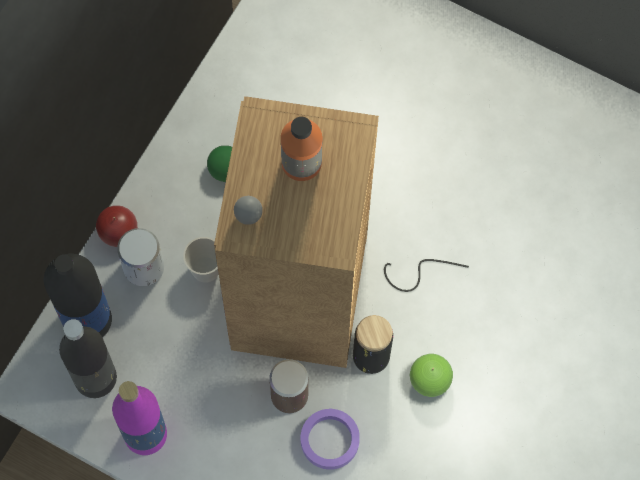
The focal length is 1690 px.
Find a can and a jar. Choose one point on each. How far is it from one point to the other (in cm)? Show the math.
Can: pixel (140, 257), depth ≈ 294.3 cm
Jar: pixel (372, 344), depth ≈ 284.8 cm
Offset across the image ≈ 42.7 cm
Depth offset = 294.3 - 284.8 = 9.5 cm
Total distance = √(offset across the image² + depth offset²) = √(42.7² + 9.5²) = 43.7 cm
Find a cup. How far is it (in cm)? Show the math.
Location: (201, 259)
Edges: (197, 238), (202, 281)
Size in pixels = √((202 - 197)² + (281 - 238)²) = 43 px
Physical size ≈ 7.7 cm
Depth = focal length × physical size / size in pixels = 1690 × 7.7 / 43 = 302.6 cm
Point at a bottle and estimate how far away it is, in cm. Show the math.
Location: (301, 149)
Edges: (281, 149), (321, 149)
Size in pixels = 321 - 281 = 40 px
Physical size ≈ 5.8 cm
Depth = focal length × physical size / size in pixels = 1690 × 5.8 / 40 = 245.1 cm
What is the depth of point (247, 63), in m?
3.19
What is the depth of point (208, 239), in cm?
299.2
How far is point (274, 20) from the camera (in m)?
3.22
